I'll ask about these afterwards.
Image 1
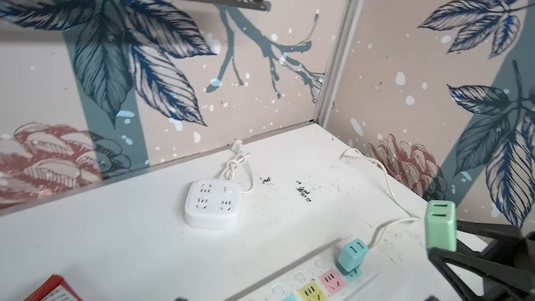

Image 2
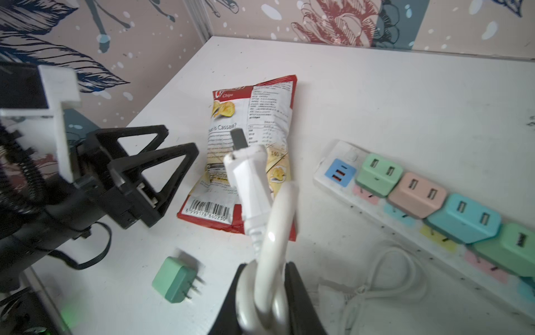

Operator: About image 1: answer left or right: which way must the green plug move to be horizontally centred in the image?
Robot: left
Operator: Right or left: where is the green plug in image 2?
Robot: left
